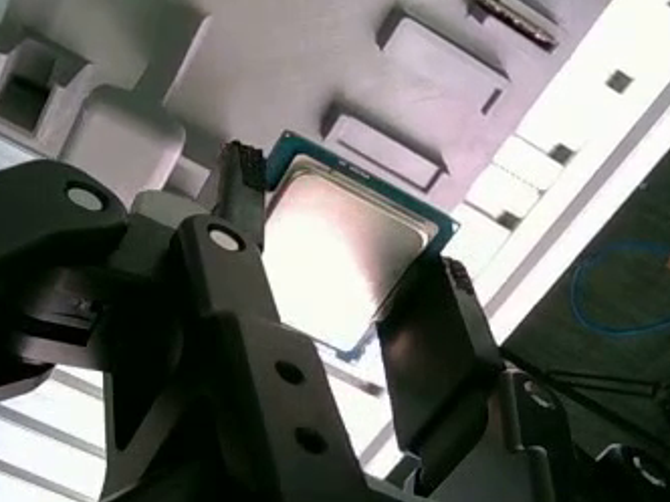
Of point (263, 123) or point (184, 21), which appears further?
point (263, 123)

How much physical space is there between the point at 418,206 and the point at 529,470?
0.200 feet

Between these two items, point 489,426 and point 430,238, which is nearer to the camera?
point 489,426

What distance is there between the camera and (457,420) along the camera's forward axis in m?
0.130

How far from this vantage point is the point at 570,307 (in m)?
1.449

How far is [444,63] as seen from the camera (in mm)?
344

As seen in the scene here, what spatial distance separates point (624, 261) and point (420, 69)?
1.163m

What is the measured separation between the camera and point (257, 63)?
349mm

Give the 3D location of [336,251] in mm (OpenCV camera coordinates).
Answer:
(0, 0, 152)

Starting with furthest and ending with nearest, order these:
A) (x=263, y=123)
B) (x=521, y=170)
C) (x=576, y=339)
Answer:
(x=576, y=339), (x=521, y=170), (x=263, y=123)

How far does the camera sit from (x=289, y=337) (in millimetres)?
93

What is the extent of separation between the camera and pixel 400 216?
0.148 m

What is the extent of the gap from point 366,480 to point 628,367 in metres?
1.537

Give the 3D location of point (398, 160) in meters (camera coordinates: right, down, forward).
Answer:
(0.028, -0.040, 0.364)

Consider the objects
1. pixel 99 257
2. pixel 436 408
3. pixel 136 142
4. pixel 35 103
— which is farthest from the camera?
pixel 35 103

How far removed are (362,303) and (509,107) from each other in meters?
0.230

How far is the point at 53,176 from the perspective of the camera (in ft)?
0.346

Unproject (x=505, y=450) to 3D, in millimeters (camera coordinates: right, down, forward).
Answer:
(23, 27, 108)

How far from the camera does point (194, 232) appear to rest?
0.108 m

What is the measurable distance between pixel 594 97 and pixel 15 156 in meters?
0.269

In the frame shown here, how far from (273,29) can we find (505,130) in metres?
0.114

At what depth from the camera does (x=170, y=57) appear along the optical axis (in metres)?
0.272

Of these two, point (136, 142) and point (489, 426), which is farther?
point (136, 142)
